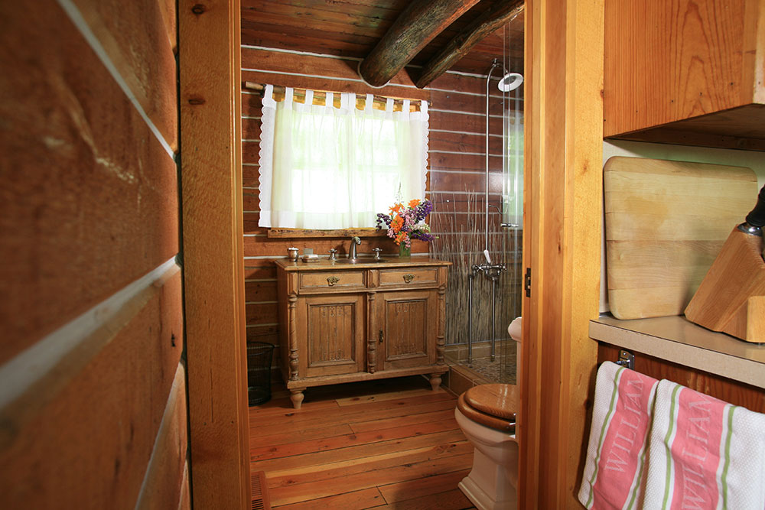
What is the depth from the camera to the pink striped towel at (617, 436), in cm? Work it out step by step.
Opposite edges: (629, 368), (606, 509)
Physical span parallel to the image plane ≈ 33.7 cm
Span in pixels = √((629 - 606)² + (509 - 368)²) = 143 px
Focal length ≈ 460 px
Depth = focal length × physical span / span in pixels = 460 × 33.7 / 143 = 108.4 cm
